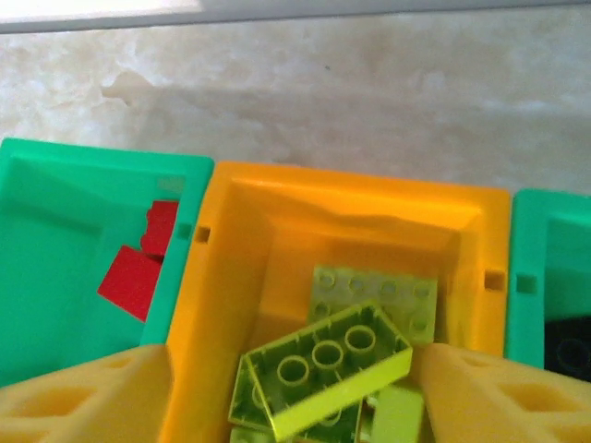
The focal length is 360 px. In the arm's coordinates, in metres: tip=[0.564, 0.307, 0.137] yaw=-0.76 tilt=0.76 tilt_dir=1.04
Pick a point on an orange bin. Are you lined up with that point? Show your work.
Orange bin: at (273, 221)
Where the gripper would land if lowered vertically: (332, 349)
Offset right in the picture ~ -0.032 m
Offset up in the picture ~ 0.067 m
Picture right, in the arm's axes = (cos(yaw), sin(yaw)) = (cos(-0.76), sin(-0.76)) = (0.725, -0.689)
Picture up, in the arm's axes = (-sin(yaw), cos(yaw)) = (0.689, 0.725)
Move = offset right * picture right + offset up * picture up = -0.032 * (0.725, -0.689) + 0.067 * (0.689, 0.725) = (0.023, 0.071) m
Target = tip + move = (0.564, 0.307) + (0.023, 0.071) = (0.587, 0.378) m
Length of the move = sqrt(0.023**2 + 0.071**2) = 0.075 m
Lined up (within 0.02 m)? 0.075 >= 0.02, so no
